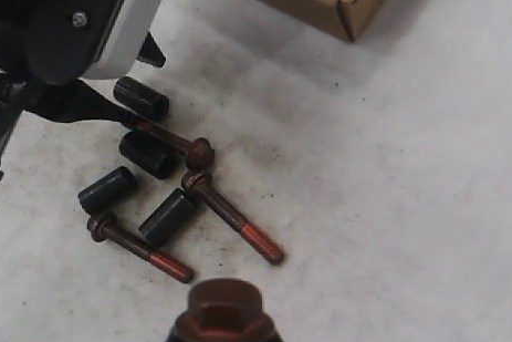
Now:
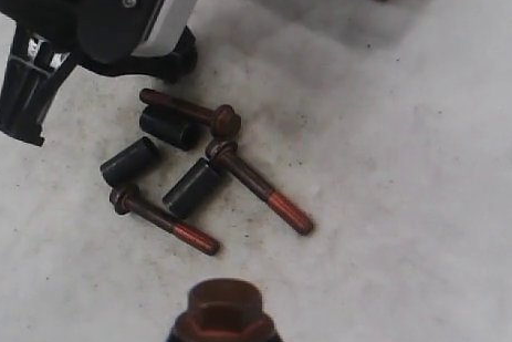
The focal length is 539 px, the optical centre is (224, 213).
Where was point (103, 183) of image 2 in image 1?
[80, 210]
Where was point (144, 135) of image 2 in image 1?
[121, 164]
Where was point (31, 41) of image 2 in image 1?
moved
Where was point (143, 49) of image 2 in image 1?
moved
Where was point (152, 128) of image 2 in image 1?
[130, 154]
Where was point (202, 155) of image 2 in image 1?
[178, 186]
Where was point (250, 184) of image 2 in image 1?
[223, 214]
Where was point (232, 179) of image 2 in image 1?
[206, 209]
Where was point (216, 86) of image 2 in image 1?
[192, 119]
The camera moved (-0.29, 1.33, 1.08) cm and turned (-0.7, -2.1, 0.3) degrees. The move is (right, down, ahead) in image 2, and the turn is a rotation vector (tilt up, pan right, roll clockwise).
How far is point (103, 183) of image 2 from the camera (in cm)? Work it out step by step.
Match in image 1: (80, 210)
Lens distortion: small
With the camera's turn undone = (80, 210) rotated by (0.7, 2.1, -0.3) degrees = (101, 204)
Parallax in y = 204 − 183 = 21 px
Pixels from centre = 204 − 213 = -9 px
Depth = (focal length × move down − pixels from centre × move ahead) / parallax = (539 × 1.33 − (-9) × 1.08) / 21 = (716.87 − (-9.72)) / 21 = 726.59 / 21 = 34.6 cm
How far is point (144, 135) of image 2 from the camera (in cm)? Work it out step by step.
Match in image 1: (121, 164)
Lens distortion: small
With the camera's turn undone = (121, 164) rotated by (0.7, 2.1, -0.3) degrees = (141, 158)
Parallax in y = 158 − 135 = 23 px
Pixels from centre = 158 − 213 = -55 px
Depth = (focal length × move down − pixels from centre × move ahead) / parallax = (539 × 1.33 − (-55) × 1.08) / 23 = (716.87 − (-59.4)) / 23 = 776.27 / 23 = 33.8 cm
